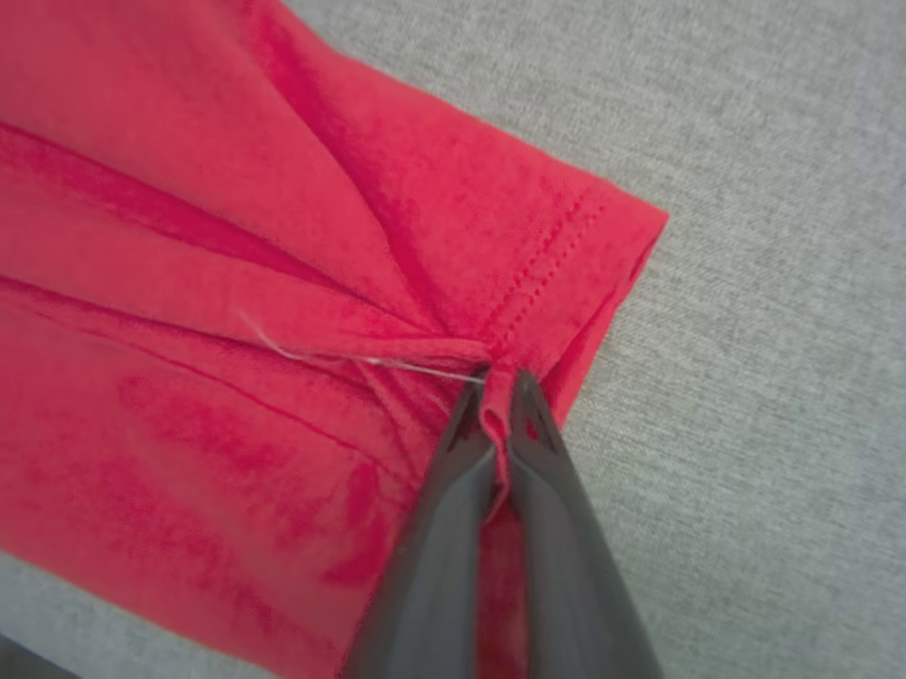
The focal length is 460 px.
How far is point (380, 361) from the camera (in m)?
0.100
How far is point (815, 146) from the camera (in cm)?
10.7
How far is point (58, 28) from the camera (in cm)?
10.0
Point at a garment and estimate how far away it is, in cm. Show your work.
Position in the image: (171, 187)
Edge pixels: (52, 570), (311, 33)
Apparent size = √((311 − 52)² + (570 − 33)²) = 596 px
Actual size ≈ 14.0 cm
Depth = focal length × actual size / apparent size = 460 × 14.0 / 596 = 10.8 cm
